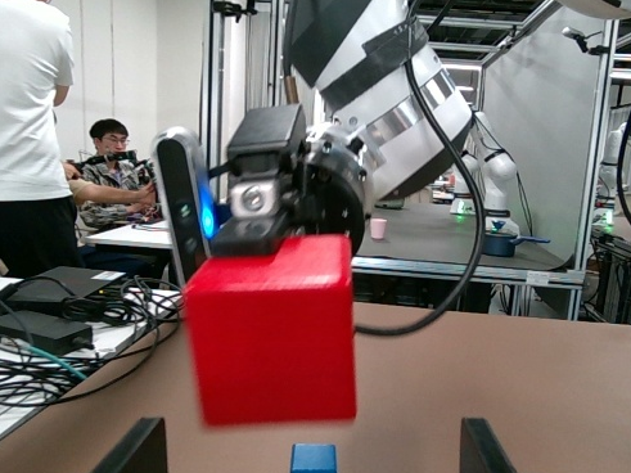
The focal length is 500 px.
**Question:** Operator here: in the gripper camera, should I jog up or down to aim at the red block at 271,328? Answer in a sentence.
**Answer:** Shift up.

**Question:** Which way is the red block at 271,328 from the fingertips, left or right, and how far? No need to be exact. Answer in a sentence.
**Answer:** My estimate is 23 millimetres to the left.

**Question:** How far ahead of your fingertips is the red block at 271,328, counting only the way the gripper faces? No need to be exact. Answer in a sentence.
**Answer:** I'd say 62 millimetres.

